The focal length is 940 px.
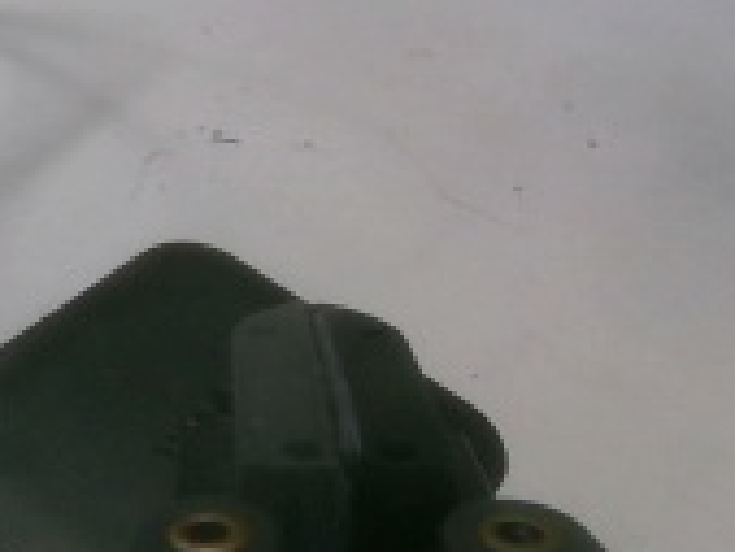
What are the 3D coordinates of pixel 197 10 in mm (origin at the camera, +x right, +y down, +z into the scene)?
(-58, -89, 317)

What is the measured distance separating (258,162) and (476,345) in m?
0.079

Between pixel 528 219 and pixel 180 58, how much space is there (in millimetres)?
116

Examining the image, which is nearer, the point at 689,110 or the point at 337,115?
the point at 337,115

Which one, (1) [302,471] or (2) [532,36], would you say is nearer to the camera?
(1) [302,471]

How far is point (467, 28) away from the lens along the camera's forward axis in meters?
0.363

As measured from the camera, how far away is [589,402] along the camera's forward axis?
0.226 meters

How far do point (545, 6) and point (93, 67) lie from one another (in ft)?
0.660

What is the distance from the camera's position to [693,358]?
0.250 metres

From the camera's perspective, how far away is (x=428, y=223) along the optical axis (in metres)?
0.261

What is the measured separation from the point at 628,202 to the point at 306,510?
9.47 inches

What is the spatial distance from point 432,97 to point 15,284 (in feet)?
0.536

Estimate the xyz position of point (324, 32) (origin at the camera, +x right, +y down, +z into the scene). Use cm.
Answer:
(-1.6, -8.3, 32.8)

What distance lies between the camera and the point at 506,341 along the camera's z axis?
0.765 ft

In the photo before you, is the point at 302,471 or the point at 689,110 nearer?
the point at 302,471

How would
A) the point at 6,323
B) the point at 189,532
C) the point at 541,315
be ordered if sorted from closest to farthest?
the point at 189,532 → the point at 6,323 → the point at 541,315

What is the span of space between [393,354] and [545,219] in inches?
7.42

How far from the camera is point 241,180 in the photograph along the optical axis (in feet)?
0.826

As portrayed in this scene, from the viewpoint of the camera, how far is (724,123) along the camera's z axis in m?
0.359

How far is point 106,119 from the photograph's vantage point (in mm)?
255

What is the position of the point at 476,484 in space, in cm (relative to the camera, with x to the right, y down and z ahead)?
(0.9, 1.8, 8.3)

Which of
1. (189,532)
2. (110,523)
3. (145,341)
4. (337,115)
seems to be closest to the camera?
(189,532)

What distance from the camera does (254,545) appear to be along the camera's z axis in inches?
2.73
